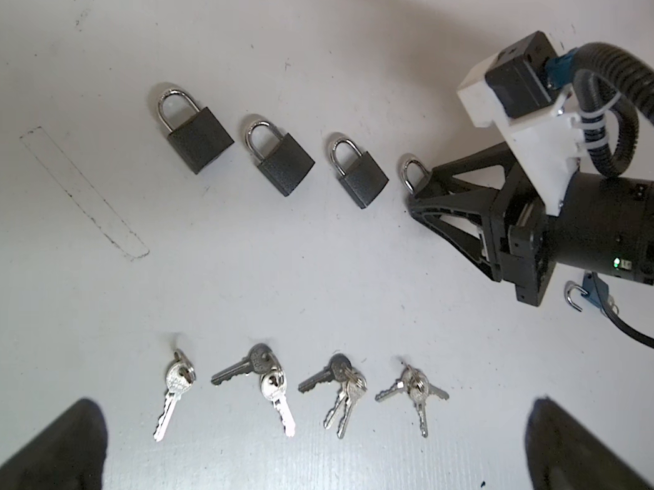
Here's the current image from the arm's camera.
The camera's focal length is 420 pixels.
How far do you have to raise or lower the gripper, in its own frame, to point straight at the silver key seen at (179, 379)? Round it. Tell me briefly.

You'd move 5 in down.

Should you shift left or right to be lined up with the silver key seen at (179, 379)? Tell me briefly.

Confirmed: left.

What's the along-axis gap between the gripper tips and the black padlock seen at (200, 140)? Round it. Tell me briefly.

Close to 7 in.

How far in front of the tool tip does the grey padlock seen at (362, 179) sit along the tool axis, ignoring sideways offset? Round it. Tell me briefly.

9 in.

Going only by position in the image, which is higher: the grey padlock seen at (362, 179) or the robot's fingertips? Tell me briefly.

The grey padlock seen at (362, 179) is higher in the image.

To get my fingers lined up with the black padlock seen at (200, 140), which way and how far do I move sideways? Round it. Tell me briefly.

3 in left, approximately.

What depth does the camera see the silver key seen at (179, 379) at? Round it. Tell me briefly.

9 in.

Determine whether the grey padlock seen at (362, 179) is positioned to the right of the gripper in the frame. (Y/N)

Y

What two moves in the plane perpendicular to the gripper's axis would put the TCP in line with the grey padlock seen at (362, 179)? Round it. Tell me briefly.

The gripper should go 1 in right and 2 in down.

